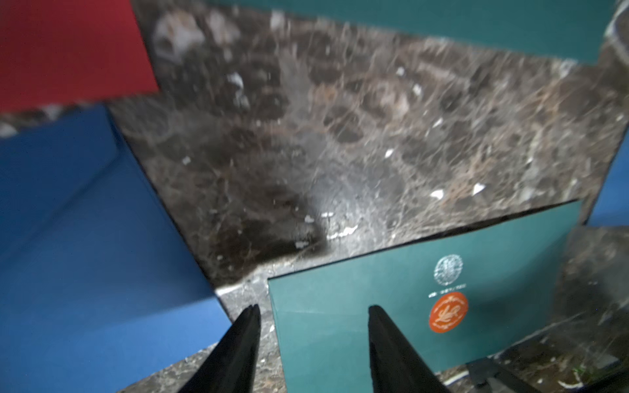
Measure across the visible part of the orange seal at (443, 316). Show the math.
Actual span ≈ 3.1 cm
Edge pixels: (431, 329), (464, 296)
Apparent span = √((464 − 431)² + (329 − 296)²) = 47 px
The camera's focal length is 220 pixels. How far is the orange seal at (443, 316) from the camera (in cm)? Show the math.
Distance = focal length × actual span / apparent span = 220 × 3.1 / 47 = 14.5 cm
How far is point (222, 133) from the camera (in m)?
0.09
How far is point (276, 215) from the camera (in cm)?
10.4
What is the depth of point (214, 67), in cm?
8.2
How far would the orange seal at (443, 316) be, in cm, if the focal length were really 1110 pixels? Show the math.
Distance = focal length × actual span / apparent span = 1110 × 3.1 / 47 = 73.2 cm
